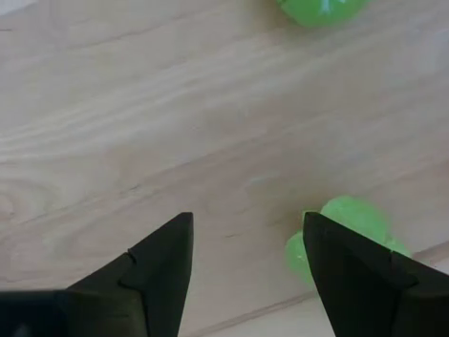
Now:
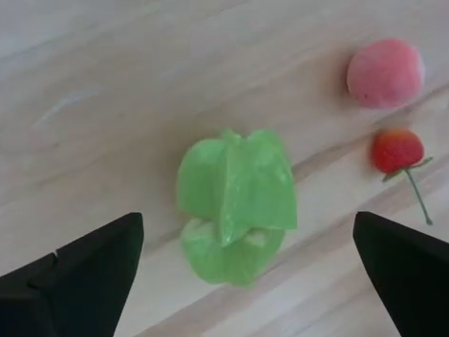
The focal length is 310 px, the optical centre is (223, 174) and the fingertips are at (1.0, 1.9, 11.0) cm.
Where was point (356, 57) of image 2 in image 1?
out of view
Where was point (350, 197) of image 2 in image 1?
out of view
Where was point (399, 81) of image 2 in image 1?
out of view
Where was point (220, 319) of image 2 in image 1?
out of view
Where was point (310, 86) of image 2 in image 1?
out of view
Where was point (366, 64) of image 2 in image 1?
out of view
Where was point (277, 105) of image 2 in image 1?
[420, 192]
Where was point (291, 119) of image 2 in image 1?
[433, 205]
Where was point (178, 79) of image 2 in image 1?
[336, 169]
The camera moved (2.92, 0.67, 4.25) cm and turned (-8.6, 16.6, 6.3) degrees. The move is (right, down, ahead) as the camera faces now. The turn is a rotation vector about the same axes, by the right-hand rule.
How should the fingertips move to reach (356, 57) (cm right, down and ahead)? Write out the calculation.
Same point in image 1: out of view, so can't triangulate
Depth ≈ 14.7 cm
Right of the camera = (x − centre x) × depth / focal length = (356 − 223) × 14.7 / 310 = 6.3 cm
Down from the camera = (y − centre y) × depth / focal length = (57 − 174) × 14.7 / 310 = -5.5 cm
Offset = (right, down, depth) − fingertips = (6.3, -5.5, 14.7) − (1.0, 1.9, 11.0) = (5.3, -7.4, 3.7) cm
Would the fingertips close on that exact spot? no
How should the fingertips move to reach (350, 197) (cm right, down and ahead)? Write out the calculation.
Same point in image 1: out of view, so can't triangulate
Depth ≈ 18.5 cm
Right of the camera = (x − centre x) × depth / focal length = (350 − 223) × 18.5 / 310 = 7.6 cm
Down from the camera = (y − centre y) × depth / focal length = (197 − 174) × 18.5 / 310 = 1.4 cm
Offset = (right, down, depth) − fingertips = (7.6, 1.4, 18.5) − (1.0, 1.9, 11.0) = (6.6, -0.5, 7.5) cm
Would the fingertips close on that exact spot? no
